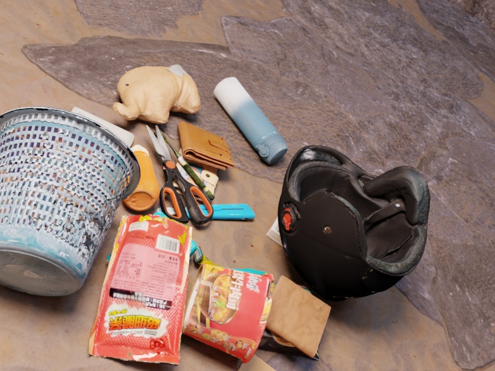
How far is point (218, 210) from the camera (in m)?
1.053
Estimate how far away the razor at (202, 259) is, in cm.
99.3
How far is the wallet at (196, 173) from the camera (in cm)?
111.1
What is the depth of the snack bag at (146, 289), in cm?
83.1
